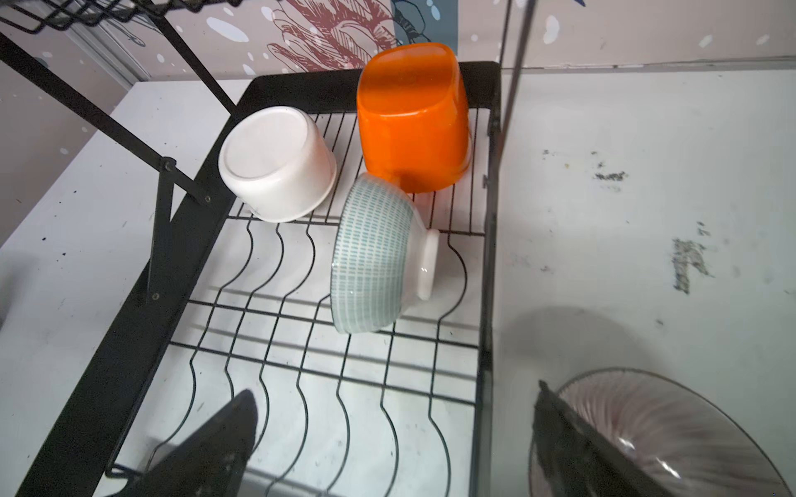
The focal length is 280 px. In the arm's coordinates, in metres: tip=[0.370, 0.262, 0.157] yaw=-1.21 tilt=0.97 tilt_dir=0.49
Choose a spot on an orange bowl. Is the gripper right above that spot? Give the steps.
Orange bowl: at (410, 94)
Going straight down, the gripper lands at: (426, 403)
Gap right in the picture ≈ 0.007 m, after correcting for the viewing angle (in raw pixels, the point is left of the landing spot)
Gap up in the picture ≈ 0.202 m
Picture right, in the arm's axes = (cos(yaw), sin(yaw)) = (cos(-1.21), sin(-1.21)) = (0.353, -0.936)
Picture up, in the arm's axes = (-sin(yaw), cos(yaw)) = (0.936, 0.353)
Move = gap right × picture right + gap up × picture up = 0.007 × (0.353, -0.936) + 0.202 × (0.936, 0.353) = (0.192, 0.065) m
Goal = tip + move = (0.370, 0.262) + (0.192, 0.065) = (0.562, 0.327) m
Distance to move = √(0.192² + 0.065²) = 0.203 m
Lined up (within 0.02 m)? 0.203 ≥ 0.02, so no
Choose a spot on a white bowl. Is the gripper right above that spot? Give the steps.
White bowl: at (277, 164)
Going straight down, the gripper lands at: (426, 403)
Gap right in the picture ≈ -0.118 m
Gap up in the picture ≈ 0.179 m
Picture right, in the arm's axes = (cos(yaw), sin(yaw)) = (cos(-1.21), sin(-1.21)) = (0.353, -0.936)
Picture up, in the arm's axes = (-sin(yaw), cos(yaw)) = (0.936, 0.353)
Move = gap right × picture right + gap up × picture up = -0.118 × (0.353, -0.936) + 0.179 × (0.936, 0.353) = (0.126, 0.174) m
Goal = tip + move = (0.370, 0.262) + (0.126, 0.174) = (0.496, 0.436) m
Distance to move = √(0.126² + 0.174²) = 0.215 m
Lined up (within 0.02 m)? 0.215 ≥ 0.02, so no
